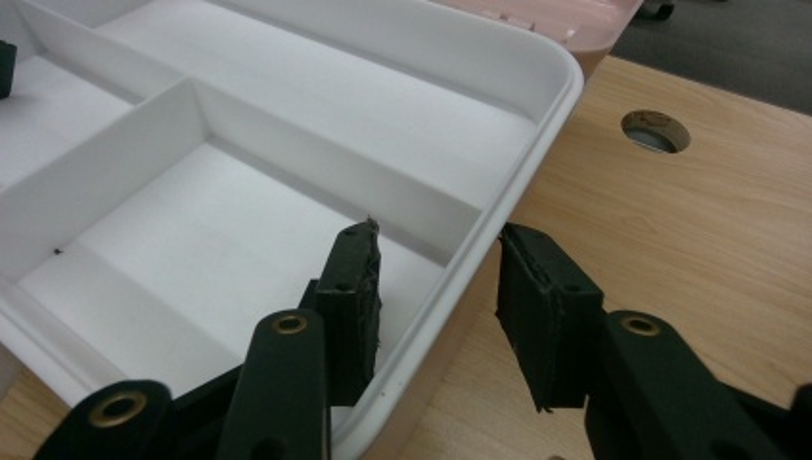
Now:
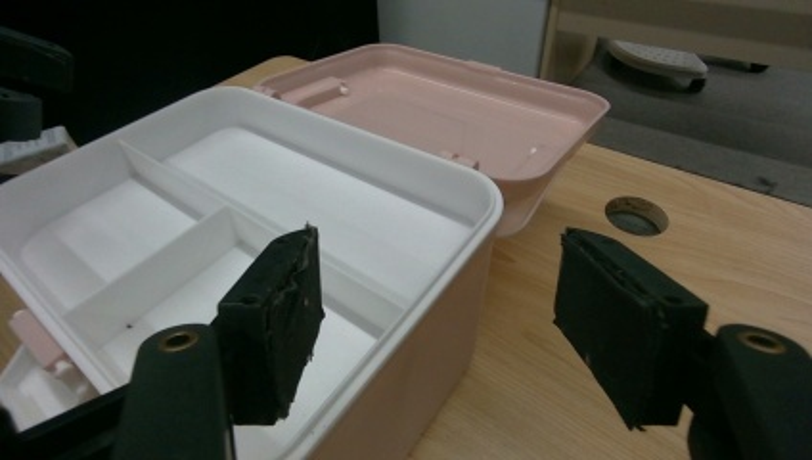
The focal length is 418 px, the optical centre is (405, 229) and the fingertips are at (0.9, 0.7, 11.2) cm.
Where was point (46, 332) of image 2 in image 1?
out of view
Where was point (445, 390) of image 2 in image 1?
[465, 328]
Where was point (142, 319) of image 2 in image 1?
[77, 241]
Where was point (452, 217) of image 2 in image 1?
[497, 104]
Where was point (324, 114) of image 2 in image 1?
out of view
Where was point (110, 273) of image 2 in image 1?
[7, 175]
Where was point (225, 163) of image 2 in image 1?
[179, 37]
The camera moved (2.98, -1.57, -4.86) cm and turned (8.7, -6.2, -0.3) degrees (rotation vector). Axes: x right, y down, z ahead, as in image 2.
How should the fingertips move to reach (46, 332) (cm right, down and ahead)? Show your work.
Match in image 1: out of view, so can't triangulate
Estimated depth ≈ 14.3 cm
Right of the camera = (x − centre x) × depth / focal length = (46 − 405) × 14.3 / 418 = -12.3 cm
Down from the camera = (y − centre y) × depth / focal length = (332 − 229) × 14.3 / 418 = 3.5 cm
From the fingertips = (right, down, depth) − fingertips = (-12.3, 3.5, 14.3) − (0.9, 0.7, 11.2) = (-13.2, 2.8, 3.1) cm
If I closed now, would that point be between the fingertips? no
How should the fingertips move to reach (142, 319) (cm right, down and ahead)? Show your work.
Match in image 1: (77, 241)
Lens distortion: small
Without the rotation = (77, 241) rotated by (-8.7, 6.2, 0.3) degrees = (140, 301)
Shift in y = 301 − 319 = -18 px
Pixels from centre = 301 − 229 = 72 px
Depth = (focal length × move down − pixels from centre × move ahead) / shift = (418 × (-1.57) − 72 × (-4.86)) / (-18) = (-656.26 − (-349.92)) / (-18) = -306.34 / (-18) = 17.0 cm
Right of the camera = (x − centre x) × depth / focal length = (142 − 405) × 17.0 / 418 = -10.7 cm
Down from the camera = (y − centre y) × depth / focal length = (319 − 229) × 17.0 / 418 = 3.7 cm
From the fingertips = (right, down, depth) − fingertips = (-10.7, 3.7, 17.0) − (0.9, 0.7, 11.2) = (-11.6, 3.0, 5.8) cm
If I closed now, would that point be between the fingertips? no
